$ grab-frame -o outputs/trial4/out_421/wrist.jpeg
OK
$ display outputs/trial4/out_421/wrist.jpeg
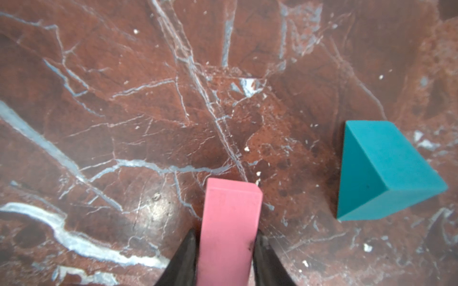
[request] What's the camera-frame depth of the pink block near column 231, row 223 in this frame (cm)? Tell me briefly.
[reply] The depth is 8.1 centimetres.
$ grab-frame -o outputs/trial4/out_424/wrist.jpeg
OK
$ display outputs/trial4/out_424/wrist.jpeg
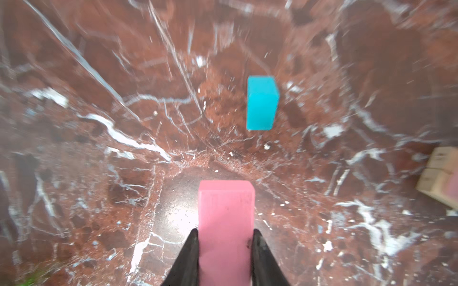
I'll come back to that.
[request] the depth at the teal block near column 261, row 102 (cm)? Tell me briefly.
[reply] Looks like 16.7 centimetres.
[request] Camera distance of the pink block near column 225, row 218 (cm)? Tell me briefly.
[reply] Maybe 8.0 centimetres.
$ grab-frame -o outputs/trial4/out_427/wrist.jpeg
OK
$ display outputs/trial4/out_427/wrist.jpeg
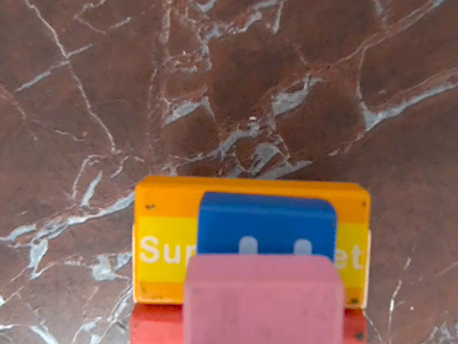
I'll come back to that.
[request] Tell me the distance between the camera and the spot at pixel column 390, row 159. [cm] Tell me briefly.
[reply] Close to 15.3 centimetres.
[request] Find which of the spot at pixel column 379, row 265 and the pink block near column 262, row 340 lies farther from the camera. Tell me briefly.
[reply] I'd go with the spot at pixel column 379, row 265.
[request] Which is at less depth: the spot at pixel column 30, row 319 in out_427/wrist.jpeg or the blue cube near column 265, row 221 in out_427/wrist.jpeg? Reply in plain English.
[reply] The blue cube near column 265, row 221 in out_427/wrist.jpeg, by the look of it.
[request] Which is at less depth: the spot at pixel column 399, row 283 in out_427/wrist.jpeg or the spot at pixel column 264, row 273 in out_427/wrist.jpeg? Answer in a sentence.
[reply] The nearer one is the spot at pixel column 264, row 273 in out_427/wrist.jpeg.
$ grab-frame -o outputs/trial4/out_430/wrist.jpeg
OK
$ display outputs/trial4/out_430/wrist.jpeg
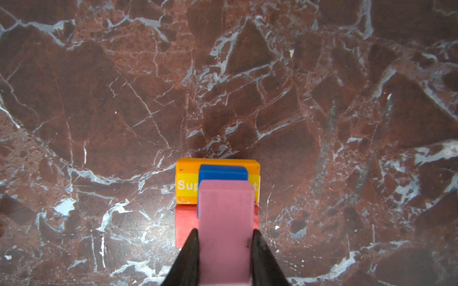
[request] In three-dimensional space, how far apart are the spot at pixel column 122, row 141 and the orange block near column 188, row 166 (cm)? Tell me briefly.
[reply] It's about 8.2 centimetres.
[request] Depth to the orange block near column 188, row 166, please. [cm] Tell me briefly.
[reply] Close to 11.1 centimetres.
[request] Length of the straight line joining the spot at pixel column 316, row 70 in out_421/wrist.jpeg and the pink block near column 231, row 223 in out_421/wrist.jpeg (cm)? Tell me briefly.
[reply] Close to 9.1 centimetres.
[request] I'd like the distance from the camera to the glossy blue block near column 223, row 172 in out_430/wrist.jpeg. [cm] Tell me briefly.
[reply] I'd say 9.9 centimetres.
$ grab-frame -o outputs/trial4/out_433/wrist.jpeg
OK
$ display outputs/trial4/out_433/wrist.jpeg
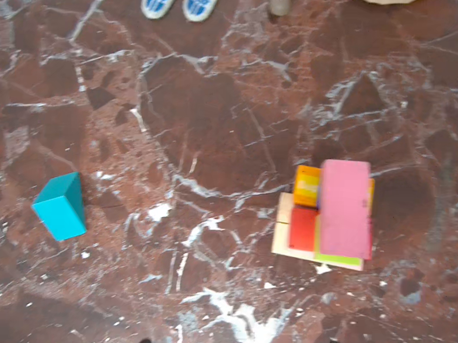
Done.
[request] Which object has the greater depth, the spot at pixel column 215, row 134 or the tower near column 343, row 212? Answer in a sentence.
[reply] The more distant is the spot at pixel column 215, row 134.
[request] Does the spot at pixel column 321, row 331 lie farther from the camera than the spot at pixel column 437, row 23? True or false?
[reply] false
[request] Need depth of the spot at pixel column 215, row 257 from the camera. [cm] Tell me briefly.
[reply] It's roughly 26.6 centimetres from the lens.
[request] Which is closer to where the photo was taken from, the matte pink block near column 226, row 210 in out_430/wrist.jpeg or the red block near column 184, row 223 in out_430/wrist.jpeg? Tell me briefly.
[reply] The matte pink block.
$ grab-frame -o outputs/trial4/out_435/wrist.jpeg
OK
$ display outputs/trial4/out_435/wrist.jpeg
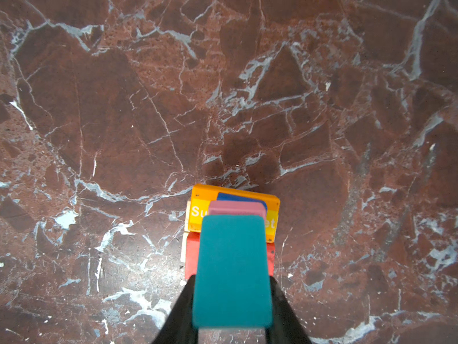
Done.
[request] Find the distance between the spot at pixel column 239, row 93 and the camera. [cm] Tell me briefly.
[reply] Estimated at 16.2 centimetres.
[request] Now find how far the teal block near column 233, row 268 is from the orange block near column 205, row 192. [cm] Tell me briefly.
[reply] That's roughly 5.5 centimetres.
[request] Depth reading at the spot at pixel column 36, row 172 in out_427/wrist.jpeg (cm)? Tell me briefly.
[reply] Estimated at 16.0 centimetres.
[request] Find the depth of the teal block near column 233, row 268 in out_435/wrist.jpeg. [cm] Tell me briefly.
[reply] That's 8.0 centimetres.
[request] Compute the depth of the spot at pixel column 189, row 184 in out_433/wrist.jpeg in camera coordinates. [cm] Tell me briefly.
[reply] 28.3 centimetres or so.
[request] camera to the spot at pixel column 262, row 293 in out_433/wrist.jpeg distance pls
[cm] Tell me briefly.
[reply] Its depth is about 25.6 centimetres.
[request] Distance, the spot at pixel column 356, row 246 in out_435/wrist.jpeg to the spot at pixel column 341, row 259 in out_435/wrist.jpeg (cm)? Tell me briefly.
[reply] About 1.6 centimetres.
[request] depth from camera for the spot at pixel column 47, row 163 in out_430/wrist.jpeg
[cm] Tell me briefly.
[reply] It's about 15.0 centimetres away.
